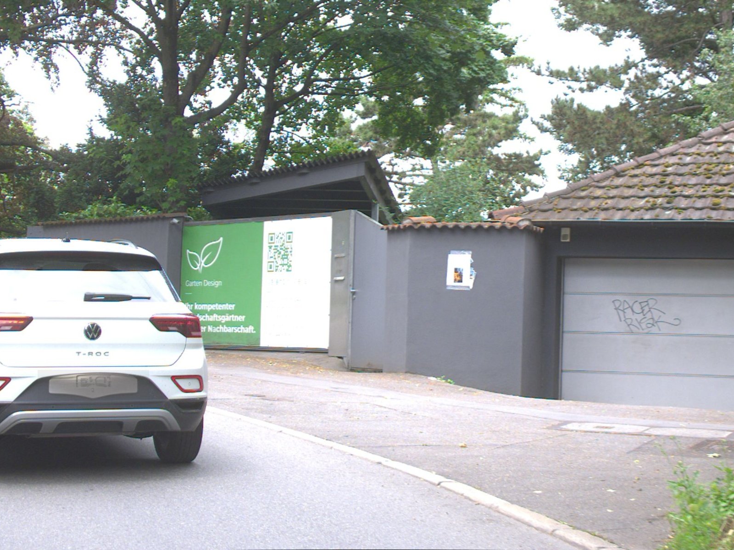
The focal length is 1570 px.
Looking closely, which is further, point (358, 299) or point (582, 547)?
point (358, 299)

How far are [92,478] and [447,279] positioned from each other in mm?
9892

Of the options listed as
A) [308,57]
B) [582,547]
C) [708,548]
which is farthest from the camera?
[308,57]

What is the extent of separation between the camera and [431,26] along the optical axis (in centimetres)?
2601

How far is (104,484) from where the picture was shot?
10065 millimetres

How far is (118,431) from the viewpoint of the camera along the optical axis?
9.54 meters

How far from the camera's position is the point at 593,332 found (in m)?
20.2

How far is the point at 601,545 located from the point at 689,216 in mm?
11993

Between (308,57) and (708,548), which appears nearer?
(708,548)

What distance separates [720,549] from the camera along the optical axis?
6912 mm

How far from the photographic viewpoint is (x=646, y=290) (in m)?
20.0

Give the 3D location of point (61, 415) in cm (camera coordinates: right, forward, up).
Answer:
(-184, 946, -84)

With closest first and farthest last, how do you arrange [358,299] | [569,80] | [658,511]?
[658,511] < [358,299] < [569,80]

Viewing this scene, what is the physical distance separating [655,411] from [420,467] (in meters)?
5.90

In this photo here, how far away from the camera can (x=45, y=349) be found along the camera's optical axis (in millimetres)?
9436

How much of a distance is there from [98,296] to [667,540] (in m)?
3.78

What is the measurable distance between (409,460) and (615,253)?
9.29m

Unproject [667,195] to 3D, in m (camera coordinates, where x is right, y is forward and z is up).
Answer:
(3.80, 19.89, 0.99)

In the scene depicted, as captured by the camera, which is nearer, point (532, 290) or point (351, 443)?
point (351, 443)

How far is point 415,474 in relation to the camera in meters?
10.4

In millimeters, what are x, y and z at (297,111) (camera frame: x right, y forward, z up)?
(-1360, 31003, 3206)

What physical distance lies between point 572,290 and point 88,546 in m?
12.9

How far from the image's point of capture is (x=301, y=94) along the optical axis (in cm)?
3288
